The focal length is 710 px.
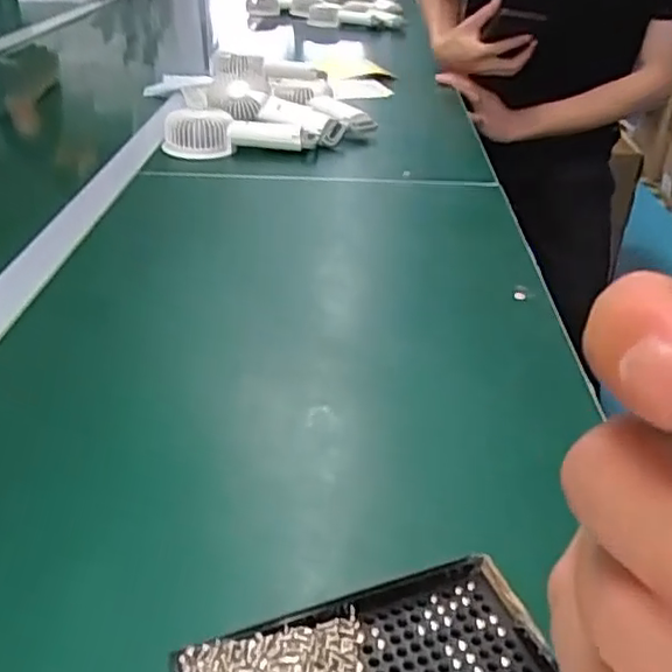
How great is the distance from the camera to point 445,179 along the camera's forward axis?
0.76 m

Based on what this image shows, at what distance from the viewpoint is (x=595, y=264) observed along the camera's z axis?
4.299 feet

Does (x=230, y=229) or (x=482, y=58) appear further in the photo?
(x=482, y=58)

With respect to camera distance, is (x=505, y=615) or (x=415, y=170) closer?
(x=505, y=615)

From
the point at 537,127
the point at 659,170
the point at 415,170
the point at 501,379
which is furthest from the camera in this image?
the point at 659,170

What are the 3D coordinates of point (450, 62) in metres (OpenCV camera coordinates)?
(0.181, -0.430, 1.113)

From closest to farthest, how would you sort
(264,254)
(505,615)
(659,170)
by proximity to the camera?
(505,615), (264,254), (659,170)

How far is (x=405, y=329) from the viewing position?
1.731 feet

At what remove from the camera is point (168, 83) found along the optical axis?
1036 millimetres

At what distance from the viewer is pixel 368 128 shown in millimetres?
869

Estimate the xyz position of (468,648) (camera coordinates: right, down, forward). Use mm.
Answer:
(53, 125, 284)

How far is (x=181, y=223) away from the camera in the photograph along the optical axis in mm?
649

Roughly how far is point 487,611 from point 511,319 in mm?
280

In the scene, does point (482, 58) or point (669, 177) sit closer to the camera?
point (482, 58)

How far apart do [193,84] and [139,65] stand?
93.7 centimetres

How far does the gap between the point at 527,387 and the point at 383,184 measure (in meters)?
0.35

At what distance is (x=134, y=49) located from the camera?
1822mm

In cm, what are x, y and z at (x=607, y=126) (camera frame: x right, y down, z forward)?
(46.7, -36.1, 121.9)

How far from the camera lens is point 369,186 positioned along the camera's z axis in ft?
2.43

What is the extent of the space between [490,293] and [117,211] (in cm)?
35.0

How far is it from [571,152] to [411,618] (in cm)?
112.3

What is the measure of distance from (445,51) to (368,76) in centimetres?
12.5

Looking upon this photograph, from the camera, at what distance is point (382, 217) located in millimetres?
678
